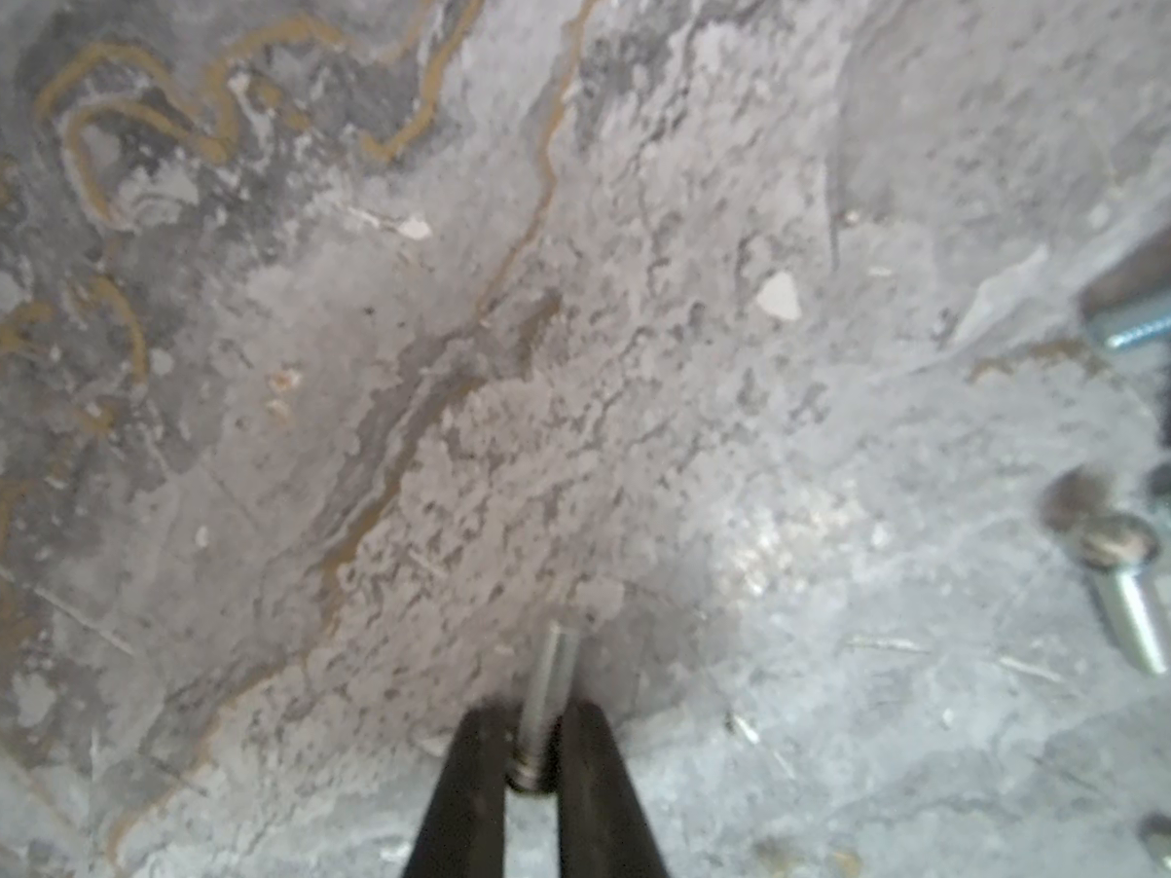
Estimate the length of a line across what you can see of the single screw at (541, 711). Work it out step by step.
Actual span ≈ 2.3 cm
Endpoints: (520, 791), (565, 625)
Span in the image = √((565 − 520)² + (791 − 625)²) = 172 px
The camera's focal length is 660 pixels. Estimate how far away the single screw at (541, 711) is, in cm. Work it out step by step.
Depth = focal length × actual span / span in the image = 660 × 2.3 / 172 = 8.8 cm
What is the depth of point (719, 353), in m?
0.08
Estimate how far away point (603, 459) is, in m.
0.08
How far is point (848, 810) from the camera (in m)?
0.09
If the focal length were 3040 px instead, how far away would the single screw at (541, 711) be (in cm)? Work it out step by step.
Depth = focal length × actual span / span in the image = 3040 × 2.3 / 172 = 40.7 cm
